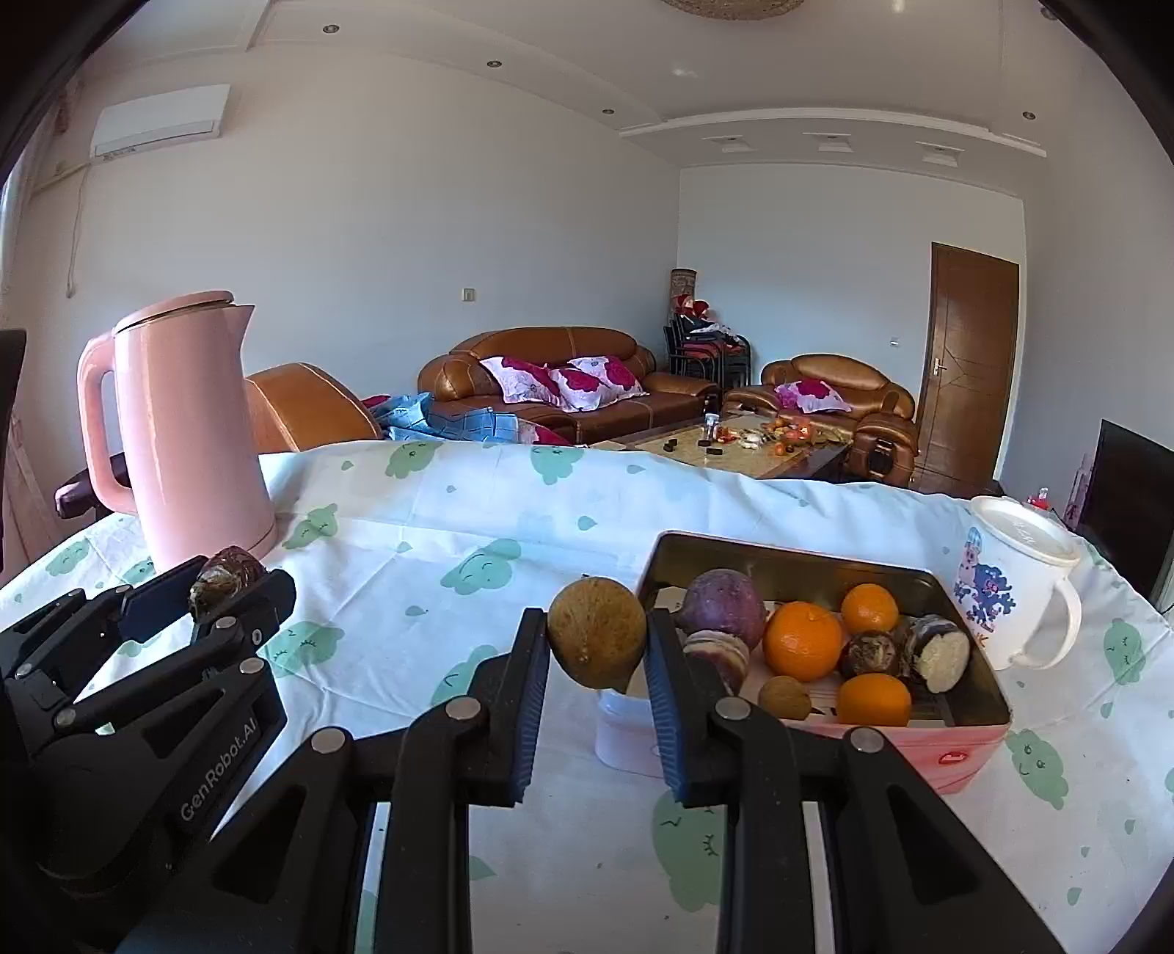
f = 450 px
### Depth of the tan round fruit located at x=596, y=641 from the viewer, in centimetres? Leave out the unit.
10.6

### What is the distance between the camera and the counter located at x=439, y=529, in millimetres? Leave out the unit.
354

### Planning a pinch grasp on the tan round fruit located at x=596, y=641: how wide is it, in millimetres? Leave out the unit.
25

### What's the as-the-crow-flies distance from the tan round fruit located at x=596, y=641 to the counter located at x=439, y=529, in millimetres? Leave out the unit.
278

